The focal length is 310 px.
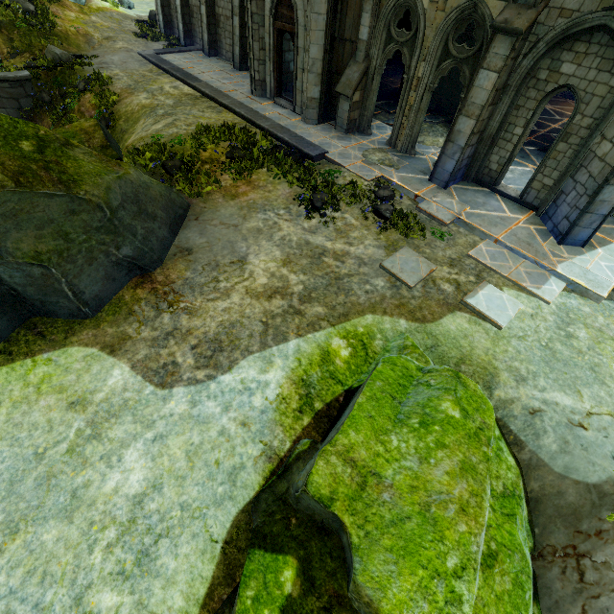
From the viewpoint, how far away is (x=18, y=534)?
411 centimetres

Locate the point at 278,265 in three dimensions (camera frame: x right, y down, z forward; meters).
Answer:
(-0.72, -1.06, 7.82)

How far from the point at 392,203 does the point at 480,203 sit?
9.07ft

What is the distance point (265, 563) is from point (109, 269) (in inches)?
243

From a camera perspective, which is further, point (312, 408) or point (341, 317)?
point (341, 317)

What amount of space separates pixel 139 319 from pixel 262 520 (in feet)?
14.9

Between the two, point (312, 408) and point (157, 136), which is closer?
point (312, 408)

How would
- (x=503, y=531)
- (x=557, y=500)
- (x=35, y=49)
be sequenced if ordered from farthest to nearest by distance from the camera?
(x=35, y=49) > (x=557, y=500) > (x=503, y=531)

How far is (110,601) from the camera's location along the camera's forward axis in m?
3.77

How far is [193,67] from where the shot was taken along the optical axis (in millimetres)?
17047

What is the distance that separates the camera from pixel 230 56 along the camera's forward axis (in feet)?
59.6

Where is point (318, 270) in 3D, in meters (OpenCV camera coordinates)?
(0.30, -0.94, 7.79)

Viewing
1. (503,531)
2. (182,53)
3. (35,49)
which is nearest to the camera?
(503,531)

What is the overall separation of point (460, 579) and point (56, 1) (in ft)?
106

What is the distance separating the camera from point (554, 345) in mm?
6465

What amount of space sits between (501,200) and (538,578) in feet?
31.0

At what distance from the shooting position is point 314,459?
13.6ft

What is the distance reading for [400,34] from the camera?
9.90m

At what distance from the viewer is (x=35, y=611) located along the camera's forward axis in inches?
144

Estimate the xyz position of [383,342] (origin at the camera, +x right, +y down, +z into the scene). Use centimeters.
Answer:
(165, 78, 663)

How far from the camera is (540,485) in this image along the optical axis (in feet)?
17.8

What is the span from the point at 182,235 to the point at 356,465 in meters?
7.14

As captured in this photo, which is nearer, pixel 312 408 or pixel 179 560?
pixel 179 560
